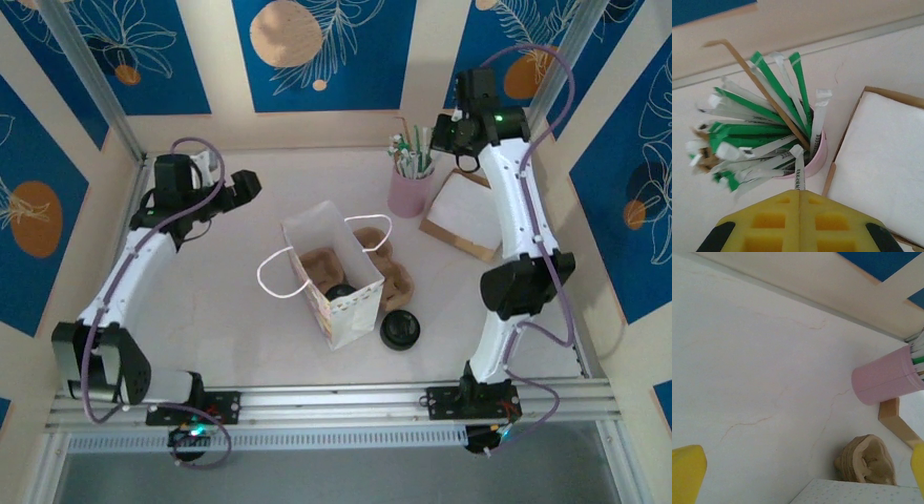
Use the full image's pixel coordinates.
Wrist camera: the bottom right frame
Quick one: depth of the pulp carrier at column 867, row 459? 40.8 centimetres
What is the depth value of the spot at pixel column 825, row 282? 50.4 centimetres
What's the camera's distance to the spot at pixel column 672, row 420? 27.6 centimetres
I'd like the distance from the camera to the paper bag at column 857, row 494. 26.0 centimetres
